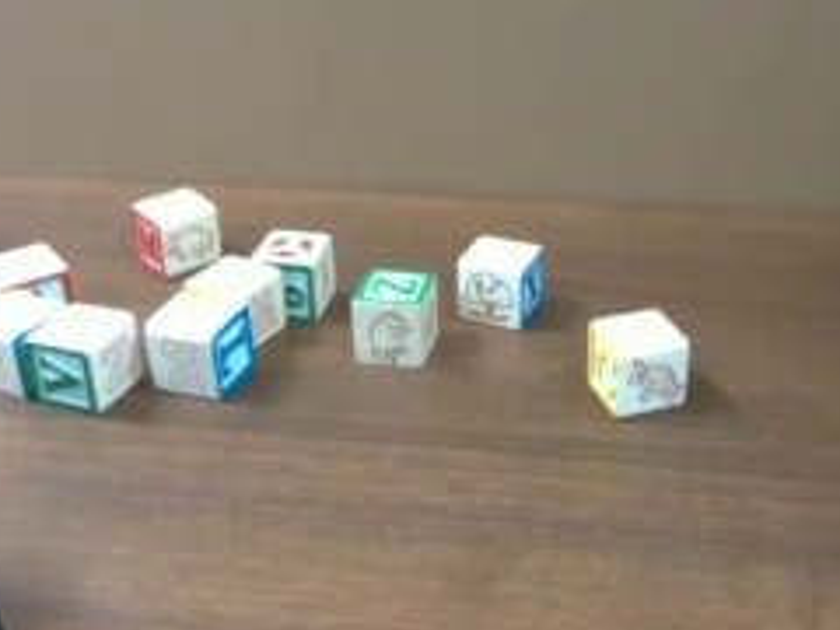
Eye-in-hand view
Input: Which way should I push the small pale cube at (642, 351) to get it closer to the pale wooden cube at (502, 264): right or left, from the camera's view?
Output: left
Input: Would the small pale cube at (642, 351) be right of centre in a horizontally flipped copy of this image?
Output: no
